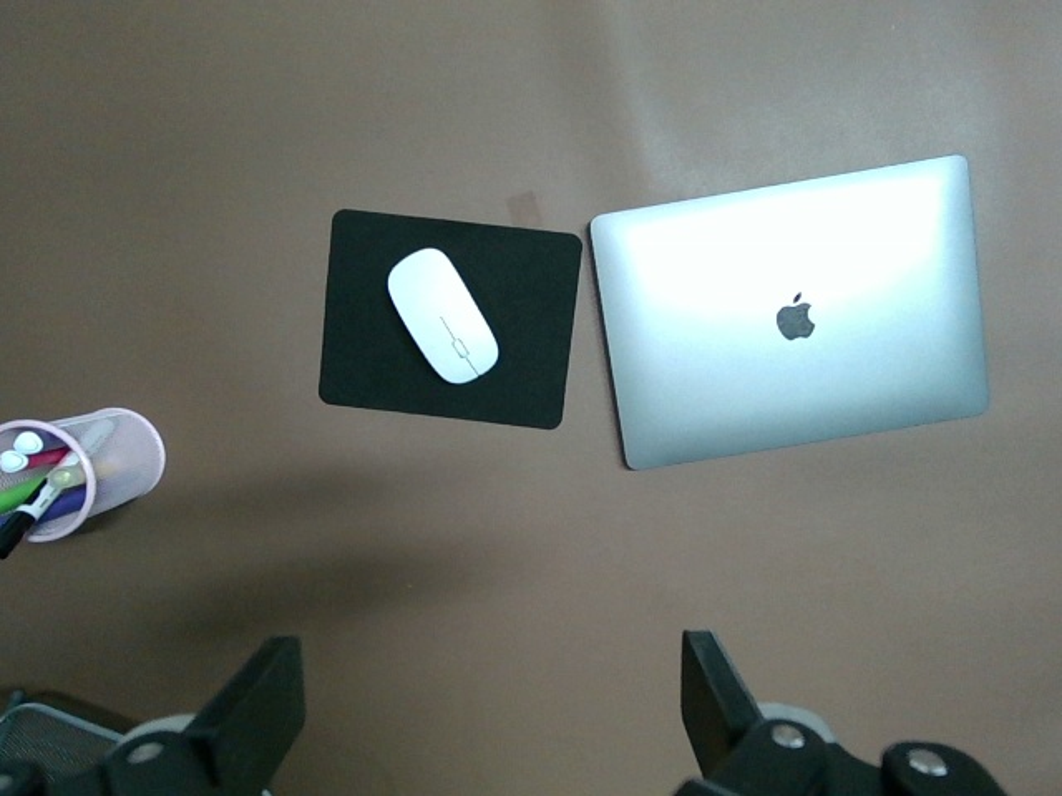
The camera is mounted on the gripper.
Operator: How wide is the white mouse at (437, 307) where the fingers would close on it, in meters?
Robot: Approximately 0.055 meters.
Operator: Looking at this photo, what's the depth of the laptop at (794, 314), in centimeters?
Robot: 51.7 centimeters, roughly.
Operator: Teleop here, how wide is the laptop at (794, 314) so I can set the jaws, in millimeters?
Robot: Best guess: 208 millimeters.
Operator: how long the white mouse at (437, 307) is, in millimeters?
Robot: About 112 millimeters.
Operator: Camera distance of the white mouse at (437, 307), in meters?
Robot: Close to 0.508 meters.
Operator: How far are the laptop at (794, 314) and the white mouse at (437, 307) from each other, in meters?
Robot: It's about 0.286 meters.
